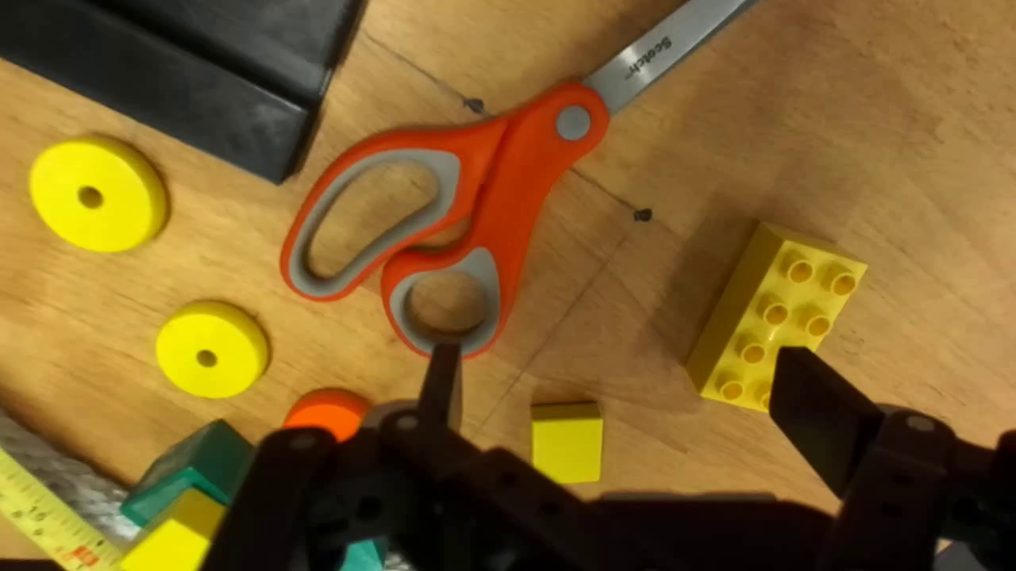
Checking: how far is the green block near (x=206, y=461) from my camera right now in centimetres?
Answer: 21 centimetres.
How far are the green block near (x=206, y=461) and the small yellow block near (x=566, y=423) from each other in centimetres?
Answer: 13 centimetres.
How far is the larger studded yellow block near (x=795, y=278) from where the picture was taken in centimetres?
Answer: 19 centimetres.
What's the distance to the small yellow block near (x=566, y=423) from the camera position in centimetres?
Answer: 23 centimetres.
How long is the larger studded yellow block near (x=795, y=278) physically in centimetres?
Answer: 6 centimetres.
